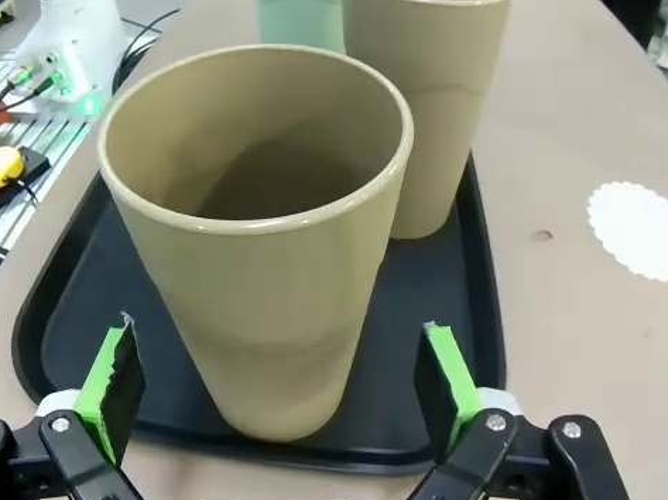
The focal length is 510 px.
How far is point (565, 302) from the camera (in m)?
0.263
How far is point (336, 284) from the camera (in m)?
0.129
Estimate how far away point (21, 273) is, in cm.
30.7
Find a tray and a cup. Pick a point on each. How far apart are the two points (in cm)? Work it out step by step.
Tray: pixel (435, 277), depth ≈ 28.4 cm
Cup: pixel (253, 161), depth ≈ 19.5 cm
Offset across the image ≈ 12.0 cm
Depth offset = 28.4 - 19.5 = 8.9 cm
Total distance = √(offset across the image² + depth offset²) = √(12.0² + 8.9²) = 14.9 cm
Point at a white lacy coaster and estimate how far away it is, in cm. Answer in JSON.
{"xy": [641, 229], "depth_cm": 29.7}
